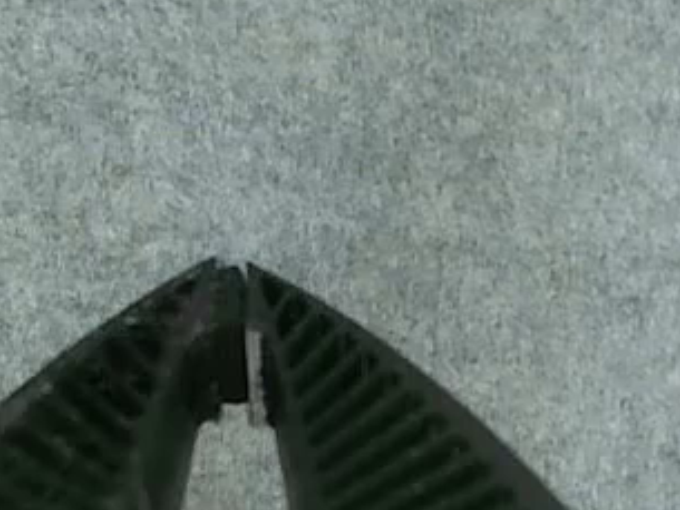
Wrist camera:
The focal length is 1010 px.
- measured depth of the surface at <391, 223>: 12 inches.
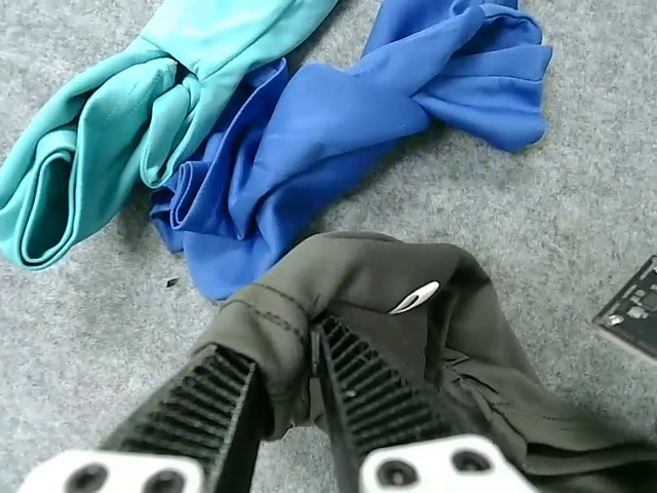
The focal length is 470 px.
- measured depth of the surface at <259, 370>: 4 inches.
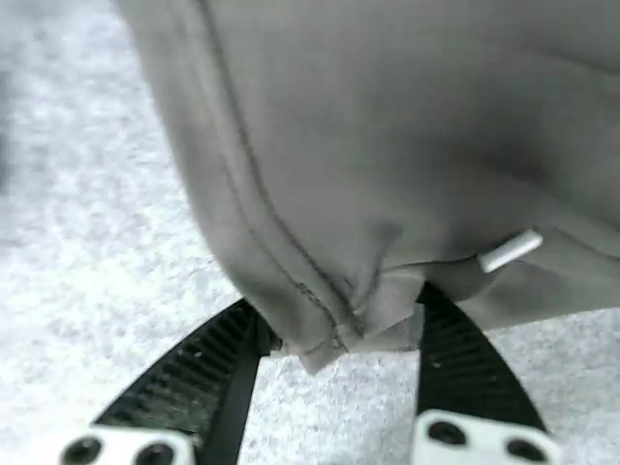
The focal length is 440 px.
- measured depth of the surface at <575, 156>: 5 inches.
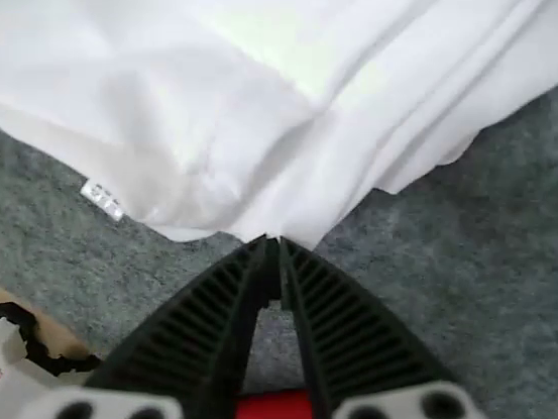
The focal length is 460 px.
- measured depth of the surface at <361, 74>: 5 inches.
